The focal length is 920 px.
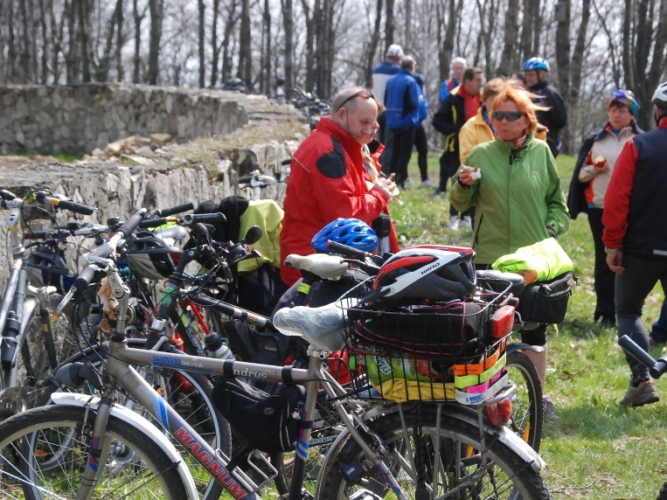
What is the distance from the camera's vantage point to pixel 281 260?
5131 millimetres

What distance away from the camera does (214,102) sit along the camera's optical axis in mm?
16330

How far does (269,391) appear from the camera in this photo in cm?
368

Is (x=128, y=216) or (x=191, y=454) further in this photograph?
(x=128, y=216)

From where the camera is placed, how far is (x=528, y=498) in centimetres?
298

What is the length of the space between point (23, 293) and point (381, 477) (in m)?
2.04

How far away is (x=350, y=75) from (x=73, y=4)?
818 inches

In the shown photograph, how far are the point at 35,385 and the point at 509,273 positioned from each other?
2.27 metres

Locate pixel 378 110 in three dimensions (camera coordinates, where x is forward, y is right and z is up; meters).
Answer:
(5.23, 0.25, 0.79)

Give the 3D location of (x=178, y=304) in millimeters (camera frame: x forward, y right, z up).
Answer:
(4397, -740, -261)

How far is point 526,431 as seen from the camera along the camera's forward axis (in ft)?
14.0

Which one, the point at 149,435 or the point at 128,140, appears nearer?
the point at 149,435

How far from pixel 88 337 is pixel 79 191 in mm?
1201

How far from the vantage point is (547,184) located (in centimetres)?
531

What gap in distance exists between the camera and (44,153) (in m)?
19.3

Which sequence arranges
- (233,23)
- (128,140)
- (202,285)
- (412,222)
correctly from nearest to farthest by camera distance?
(202,285) < (412,222) < (128,140) < (233,23)

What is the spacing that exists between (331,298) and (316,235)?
0.29 metres

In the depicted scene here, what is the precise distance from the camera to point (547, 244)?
444 cm

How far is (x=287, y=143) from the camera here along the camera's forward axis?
9.07 m

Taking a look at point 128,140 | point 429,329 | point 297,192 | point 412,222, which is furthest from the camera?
point 128,140

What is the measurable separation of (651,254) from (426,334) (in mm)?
2919

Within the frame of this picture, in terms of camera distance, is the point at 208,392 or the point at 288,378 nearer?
the point at 288,378

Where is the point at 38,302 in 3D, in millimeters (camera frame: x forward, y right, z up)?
(4524, -1448, -256)
